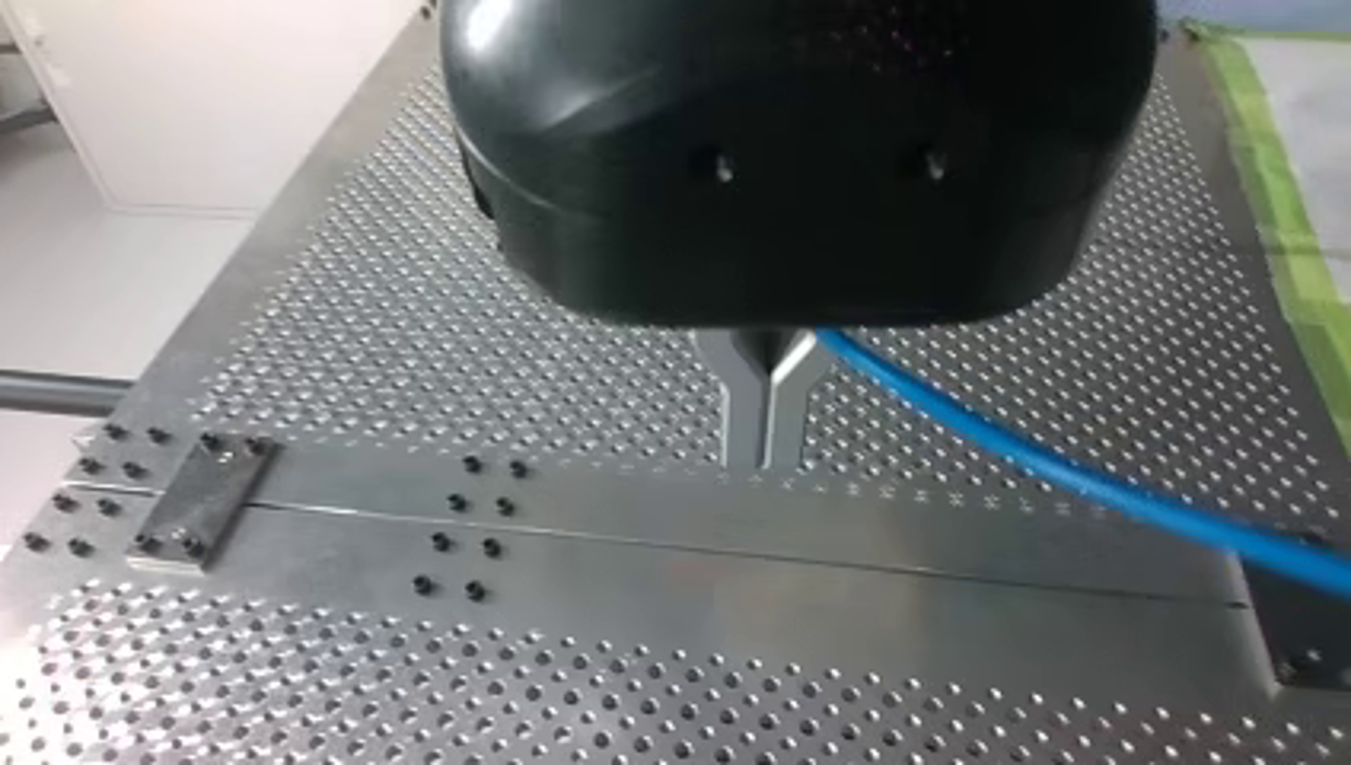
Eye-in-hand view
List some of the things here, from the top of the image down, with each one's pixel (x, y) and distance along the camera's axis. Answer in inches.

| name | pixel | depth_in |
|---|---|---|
| white cabinet | [173, 106] | 71.6 |
| green tape | [1301, 275] | 27.8 |
| flat metal bar | [46, 393] | 27.9 |
| flat metal bar | [183, 530] | 22.5 |
| black metal plate | [1304, 629] | 19.7 |

